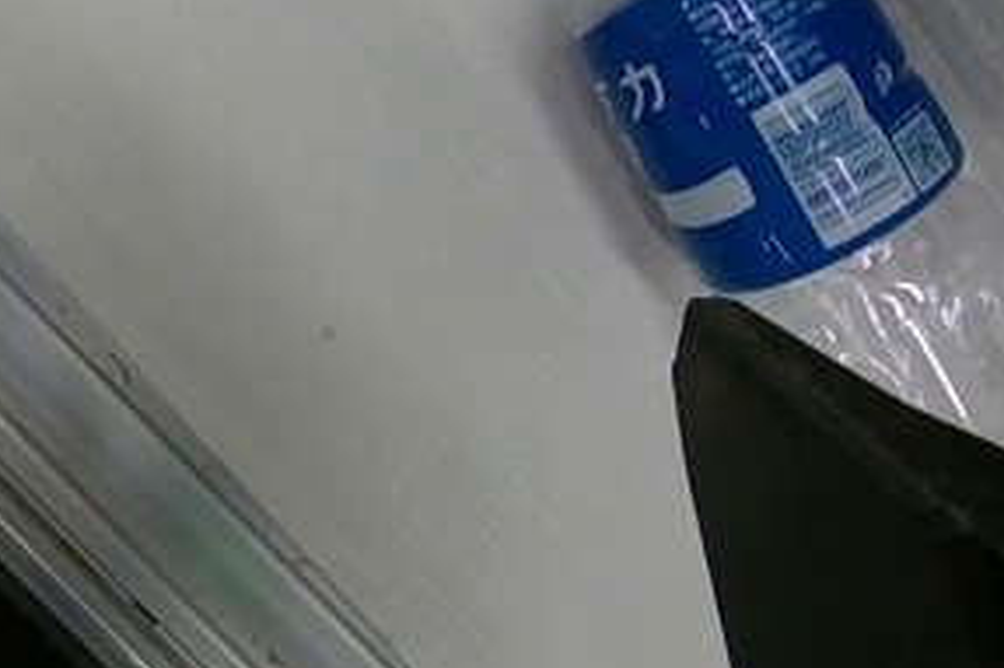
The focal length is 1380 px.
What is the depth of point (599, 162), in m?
0.350
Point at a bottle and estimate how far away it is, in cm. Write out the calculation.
Pixel: (778, 124)
Opposite edges: (694, 261), (940, 106)
Apparent size = sqrt((940 - 694)**2 + (261 - 106)**2) = 291 px
Actual size ~ 6.2 cm
Distance = focal length * actual size / apparent size = 1380 * 6.2 / 291 = 29.4 cm
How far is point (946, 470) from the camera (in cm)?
9.5
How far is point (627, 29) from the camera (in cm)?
29.5
